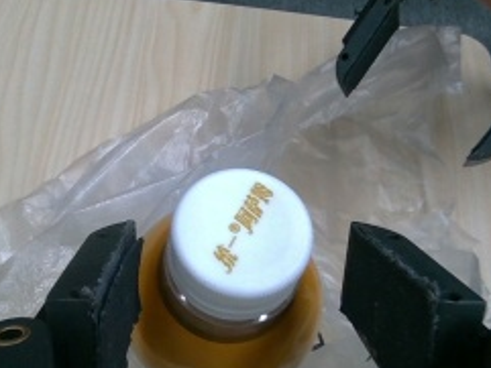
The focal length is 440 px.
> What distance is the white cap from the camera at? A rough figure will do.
roughly 7 cm
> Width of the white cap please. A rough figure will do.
roughly 2 cm
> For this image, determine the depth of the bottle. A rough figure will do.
roughly 8 cm
